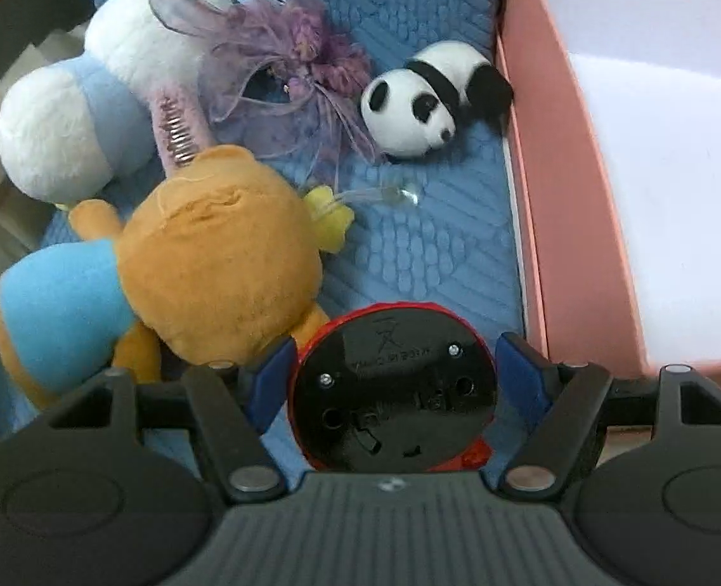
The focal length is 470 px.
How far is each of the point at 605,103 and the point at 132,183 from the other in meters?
0.35

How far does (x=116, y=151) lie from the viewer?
0.857 feet

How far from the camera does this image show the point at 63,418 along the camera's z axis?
7.4cm

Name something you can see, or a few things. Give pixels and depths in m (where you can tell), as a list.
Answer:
- pink box (576,244)
- red toy (392,397): 0.120 m

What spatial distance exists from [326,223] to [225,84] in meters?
0.11

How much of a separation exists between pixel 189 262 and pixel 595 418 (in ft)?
0.54

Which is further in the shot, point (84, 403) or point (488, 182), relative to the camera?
point (488, 182)

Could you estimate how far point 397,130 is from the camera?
252 mm

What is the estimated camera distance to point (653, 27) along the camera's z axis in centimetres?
27.3

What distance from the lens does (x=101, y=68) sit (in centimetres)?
22.9

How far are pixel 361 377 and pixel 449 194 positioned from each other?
0.18 m

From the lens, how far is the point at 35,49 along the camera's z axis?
0.29 metres

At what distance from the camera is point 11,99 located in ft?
0.70

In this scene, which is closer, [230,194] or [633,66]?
[230,194]

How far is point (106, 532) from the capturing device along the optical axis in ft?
0.16

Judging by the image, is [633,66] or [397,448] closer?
[397,448]

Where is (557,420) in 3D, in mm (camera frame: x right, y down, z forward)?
(33, 22, 73)

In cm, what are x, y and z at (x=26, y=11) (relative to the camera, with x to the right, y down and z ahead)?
(-29.5, -22.8, 27.5)
